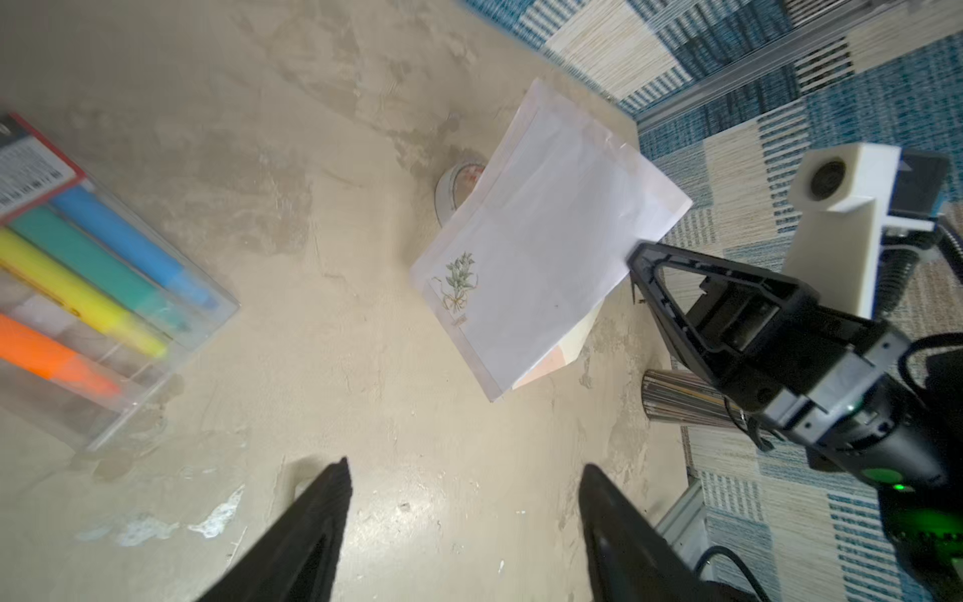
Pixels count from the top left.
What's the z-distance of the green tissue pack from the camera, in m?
Can't see any green tissue pack
Do you see a pen pack anywhere?
Yep
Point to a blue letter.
Not in frame
